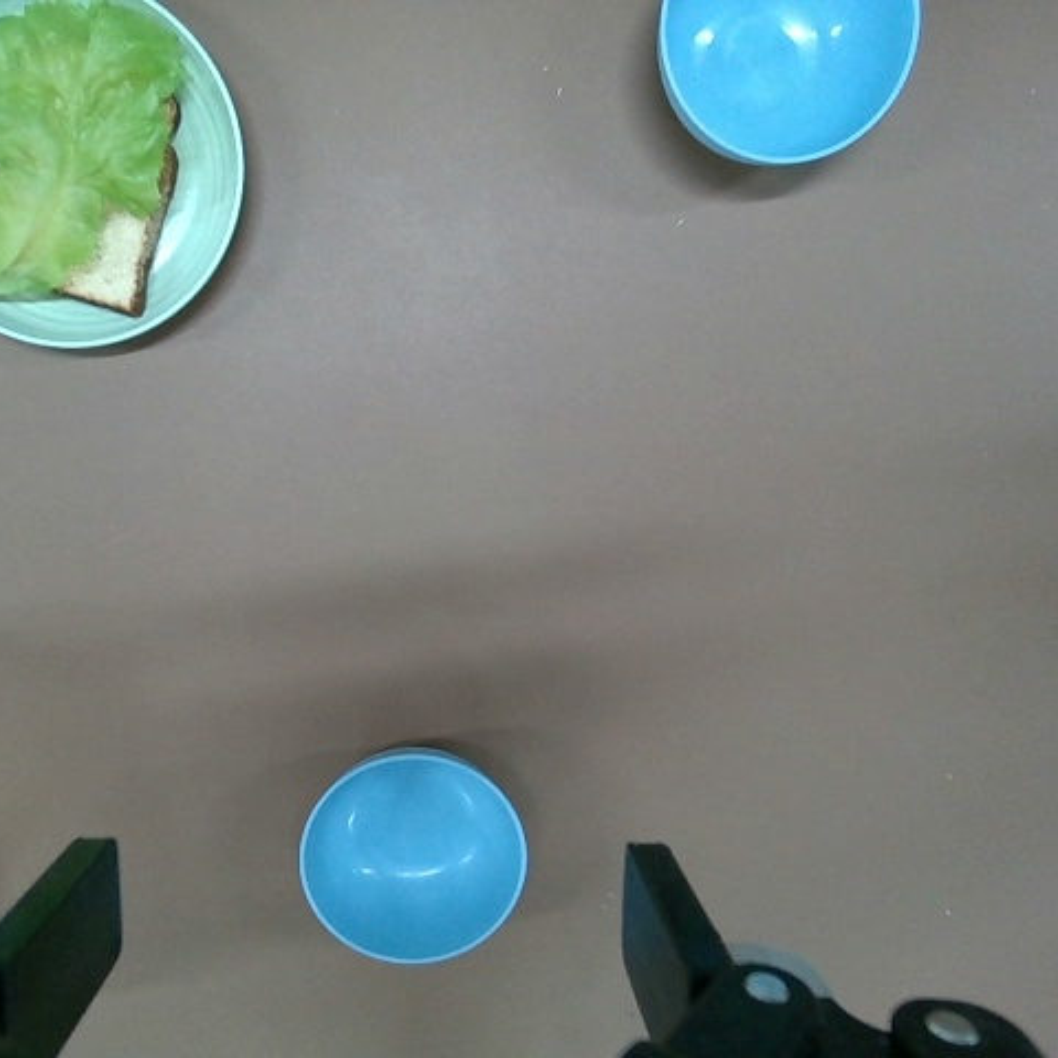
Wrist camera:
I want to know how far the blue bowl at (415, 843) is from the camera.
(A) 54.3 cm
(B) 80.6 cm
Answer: A
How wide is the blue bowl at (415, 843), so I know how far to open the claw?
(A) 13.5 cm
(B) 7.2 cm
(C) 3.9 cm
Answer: A
